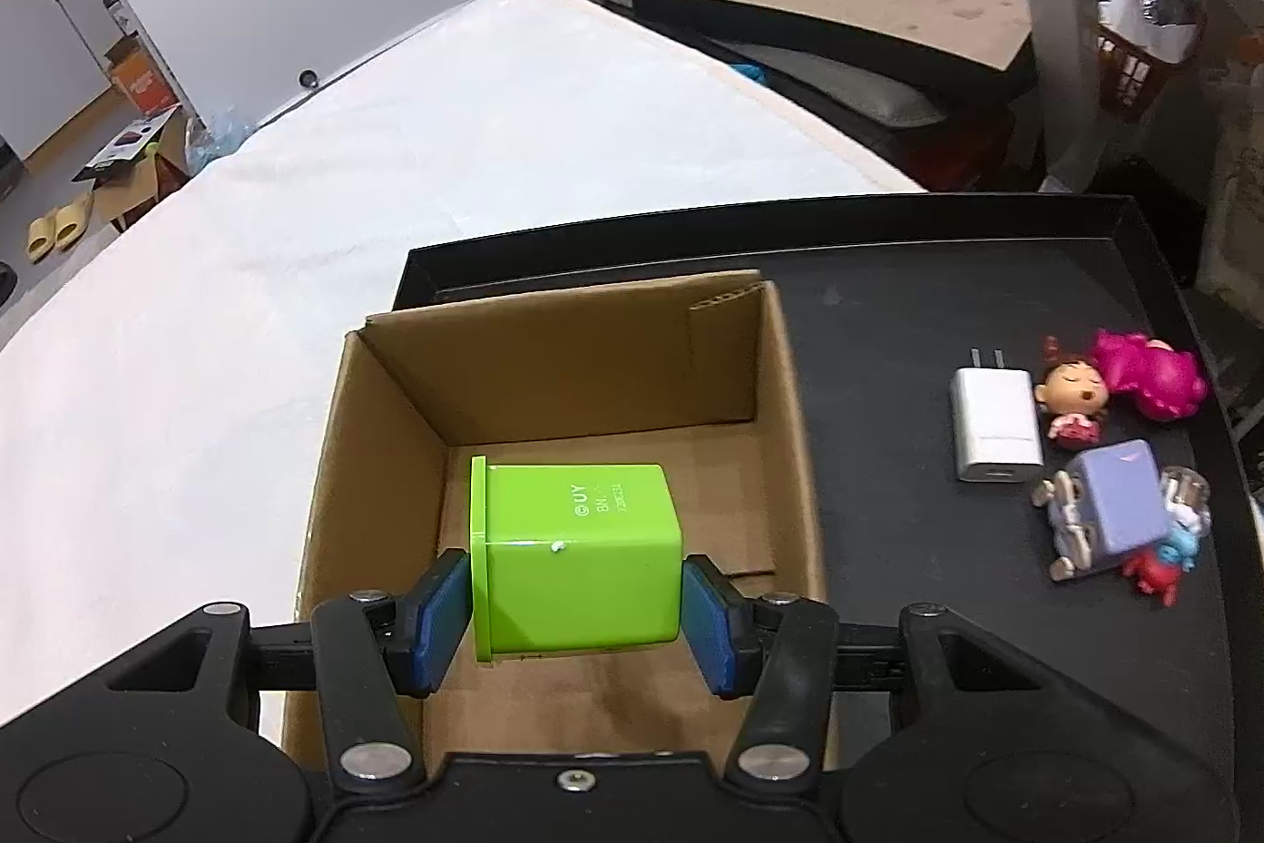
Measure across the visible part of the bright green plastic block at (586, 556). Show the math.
Physical span ≈ 4.1 cm
Endpoints: (471, 560), (682, 554)
Span in the image = sqrt((682 - 471)^2 + (560 - 554)^2) = 211 px
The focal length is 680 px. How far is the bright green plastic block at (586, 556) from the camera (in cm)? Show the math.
Depth = focal length * physical span / span in the image = 680 * 4.1 / 211 = 13.2 cm
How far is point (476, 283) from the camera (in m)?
0.378
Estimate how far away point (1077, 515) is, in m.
0.217
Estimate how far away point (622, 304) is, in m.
0.231
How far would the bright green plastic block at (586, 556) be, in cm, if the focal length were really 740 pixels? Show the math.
Depth = focal length * physical span / span in the image = 740 * 4.1 / 211 = 14.4 cm
